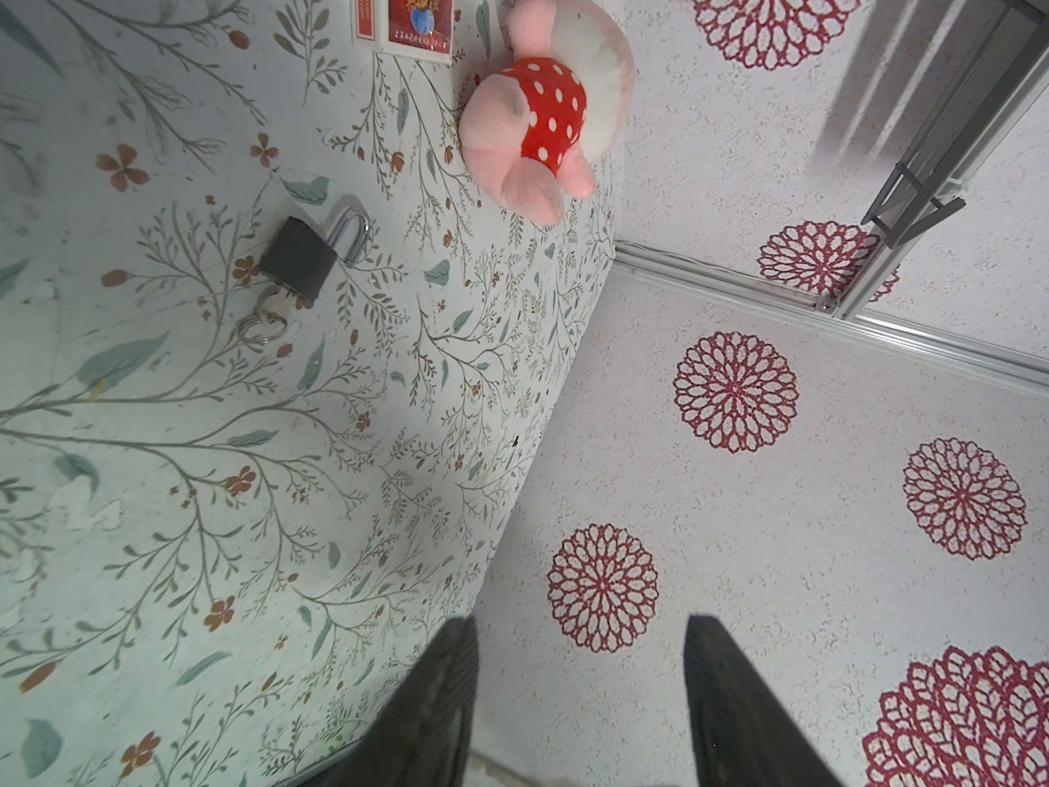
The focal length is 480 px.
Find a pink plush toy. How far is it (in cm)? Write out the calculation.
Location: (544, 114)
Endpoints: (502, 206), (595, 5)
Apparent size = √((595 - 502)² + (206 - 5)²) = 221 px
Actual size ≈ 16.3 cm
Depth = focal length × actual size / apparent size = 480 × 16.3 / 221 = 35.4 cm
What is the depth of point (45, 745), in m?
0.20
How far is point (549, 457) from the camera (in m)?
0.82
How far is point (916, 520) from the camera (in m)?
0.73
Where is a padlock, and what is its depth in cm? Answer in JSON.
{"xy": [300, 258], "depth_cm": 23.2}
